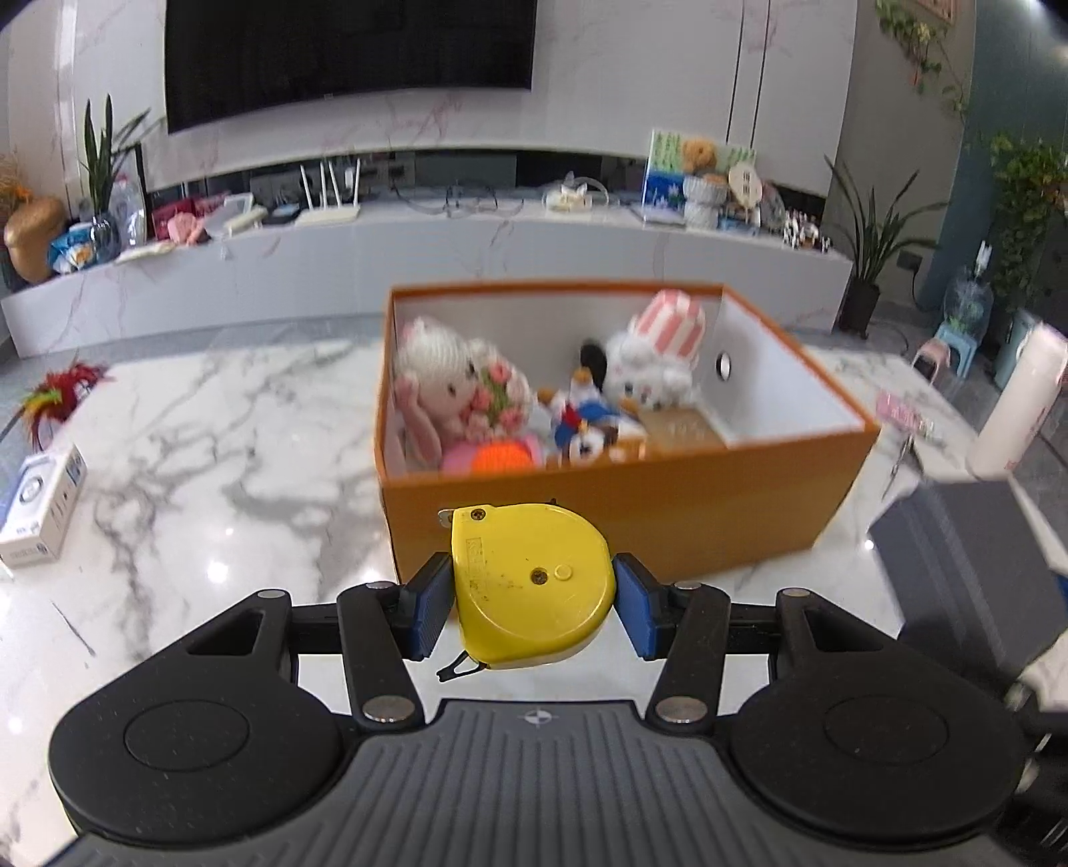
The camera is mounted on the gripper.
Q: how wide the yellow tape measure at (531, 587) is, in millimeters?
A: 41 millimeters.
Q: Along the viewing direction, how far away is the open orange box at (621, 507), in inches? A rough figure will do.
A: 9 inches.
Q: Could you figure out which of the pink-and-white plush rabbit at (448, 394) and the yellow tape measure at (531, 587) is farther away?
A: The pink-and-white plush rabbit.
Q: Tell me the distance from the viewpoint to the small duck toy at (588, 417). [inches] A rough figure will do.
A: 13 inches.
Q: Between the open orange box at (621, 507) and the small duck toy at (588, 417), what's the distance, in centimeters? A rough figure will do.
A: 12 centimeters.
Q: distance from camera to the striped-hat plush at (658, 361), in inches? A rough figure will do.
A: 14 inches.
